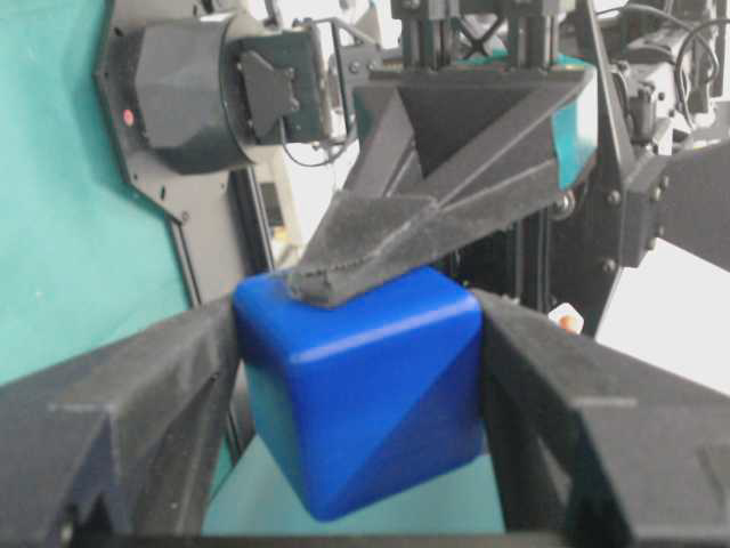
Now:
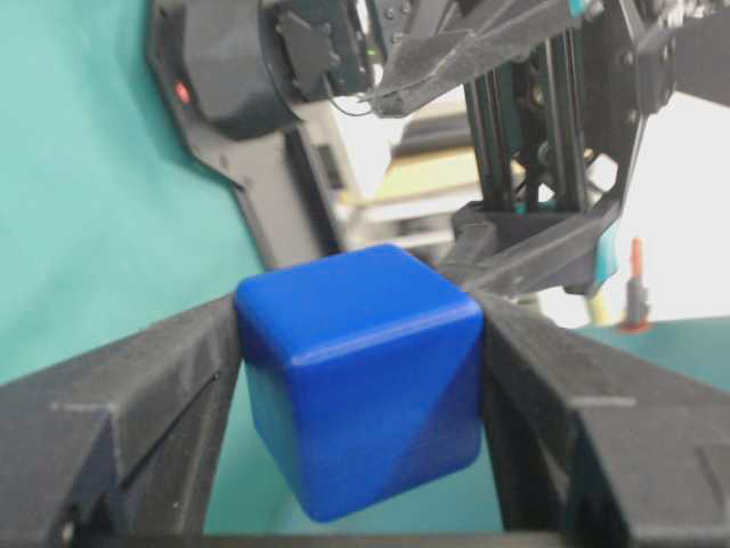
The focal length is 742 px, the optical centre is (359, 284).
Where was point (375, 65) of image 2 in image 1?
[333, 113]
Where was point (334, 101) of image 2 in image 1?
[287, 147]
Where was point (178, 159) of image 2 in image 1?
[114, 185]
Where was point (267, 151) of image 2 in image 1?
[209, 186]
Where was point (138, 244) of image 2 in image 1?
[58, 273]
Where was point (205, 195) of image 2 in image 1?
[138, 226]
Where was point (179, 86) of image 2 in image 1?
[126, 110]
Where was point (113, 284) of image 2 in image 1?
[24, 314]
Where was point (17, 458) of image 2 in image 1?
on the gripper
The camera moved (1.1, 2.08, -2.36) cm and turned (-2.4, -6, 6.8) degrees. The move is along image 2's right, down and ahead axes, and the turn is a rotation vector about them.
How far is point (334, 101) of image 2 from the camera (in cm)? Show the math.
In image 1: (287, 147)
Lens distortion: small
With the camera's turn undone = (287, 147) rotated by (2.4, 6, -6.8) degrees = (347, 120)
Shift in y = 120 − 101 = 19 px
Pixels from centre = 120 − 284 = -164 px
Depth = (focal length × move down − pixels from centre × move ahead) ÷ shift = (742 × 2.08 − (-164) × (-2.36)) ÷ 19 = (1543.36 − 387.04) ÷ 19 = 1156.32 ÷ 19 = 60.9 cm
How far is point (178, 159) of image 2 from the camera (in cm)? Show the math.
In image 1: (114, 185)
Lens distortion: small
With the camera's turn undone = (114, 185) rotated by (2.4, 6, -6.8) degrees = (185, 181)
Shift in y = 181 − 159 = 22 px
Pixels from centre = 181 − 284 = -103 px
Depth = (focal length × move down − pixels from centre × move ahead) ÷ shift = (742 × 2.08 − (-103) × (-2.36)) ÷ 22 = (1543.36 − 243.08) ÷ 22 = 1300.28 ÷ 22 = 59.1 cm
